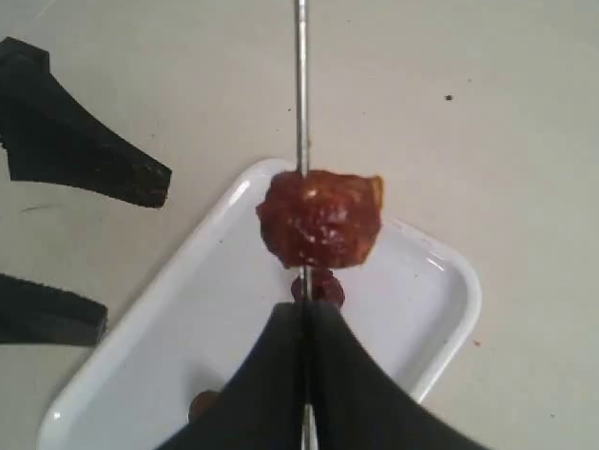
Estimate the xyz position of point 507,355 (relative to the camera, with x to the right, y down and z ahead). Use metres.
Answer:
(0.097, 0.061, 0.225)

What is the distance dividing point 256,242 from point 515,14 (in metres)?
0.232

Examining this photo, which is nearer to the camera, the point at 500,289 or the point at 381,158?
the point at 500,289

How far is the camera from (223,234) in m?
0.332

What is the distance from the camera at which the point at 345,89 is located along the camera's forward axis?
34.6 cm

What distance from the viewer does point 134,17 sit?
1.826 feet

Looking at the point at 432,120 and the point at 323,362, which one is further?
the point at 432,120

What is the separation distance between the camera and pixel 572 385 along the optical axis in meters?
0.209

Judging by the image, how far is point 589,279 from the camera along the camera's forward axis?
0.223 metres

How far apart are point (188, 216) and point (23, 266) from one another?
7.02 inches

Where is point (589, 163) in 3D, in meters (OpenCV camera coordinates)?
(0.151, -0.032, 0.246)

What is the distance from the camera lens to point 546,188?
250mm

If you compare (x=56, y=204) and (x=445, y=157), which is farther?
(x=56, y=204)

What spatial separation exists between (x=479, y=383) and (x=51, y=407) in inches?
10.68

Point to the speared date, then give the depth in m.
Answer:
[320,217], 0.097 m

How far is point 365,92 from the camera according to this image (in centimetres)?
33.6

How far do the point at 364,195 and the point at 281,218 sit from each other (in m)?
0.019

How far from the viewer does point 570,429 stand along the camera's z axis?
203 mm
